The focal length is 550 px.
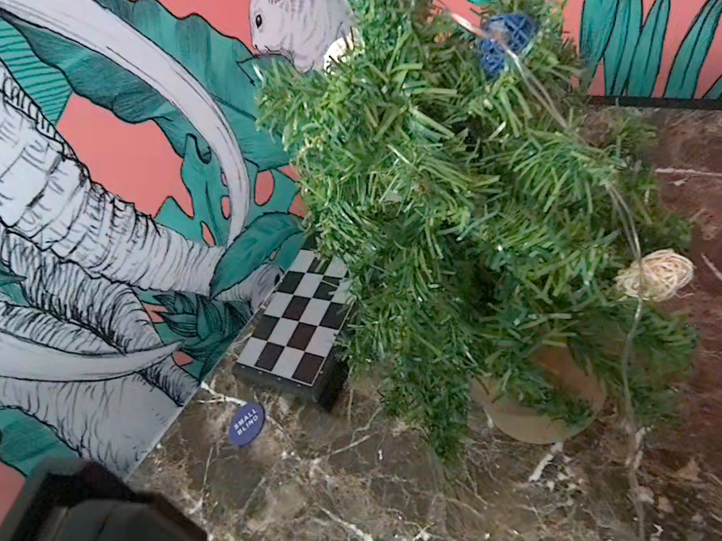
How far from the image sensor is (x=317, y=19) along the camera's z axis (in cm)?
76.7

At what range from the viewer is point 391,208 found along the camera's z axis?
29.5 centimetres

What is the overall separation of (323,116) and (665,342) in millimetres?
205

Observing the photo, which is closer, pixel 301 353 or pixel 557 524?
pixel 557 524

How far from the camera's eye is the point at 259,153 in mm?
751

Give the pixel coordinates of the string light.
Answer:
(656, 274)

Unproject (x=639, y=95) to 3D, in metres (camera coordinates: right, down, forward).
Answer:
(0.333, -0.195, 0.651)

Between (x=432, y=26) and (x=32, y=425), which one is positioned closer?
(x=432, y=26)

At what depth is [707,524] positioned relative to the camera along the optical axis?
368 mm

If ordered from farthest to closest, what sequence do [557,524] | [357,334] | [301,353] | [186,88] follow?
[186,88]
[301,353]
[557,524]
[357,334]

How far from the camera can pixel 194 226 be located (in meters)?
0.709

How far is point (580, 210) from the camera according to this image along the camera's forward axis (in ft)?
0.851

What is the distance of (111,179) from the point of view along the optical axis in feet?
2.045

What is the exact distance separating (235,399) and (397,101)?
0.479m

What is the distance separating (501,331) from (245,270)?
0.543 m

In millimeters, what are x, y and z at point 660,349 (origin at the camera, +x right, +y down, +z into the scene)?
(156, 38, 287)

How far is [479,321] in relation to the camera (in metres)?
0.304

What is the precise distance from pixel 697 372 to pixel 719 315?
0.051 m
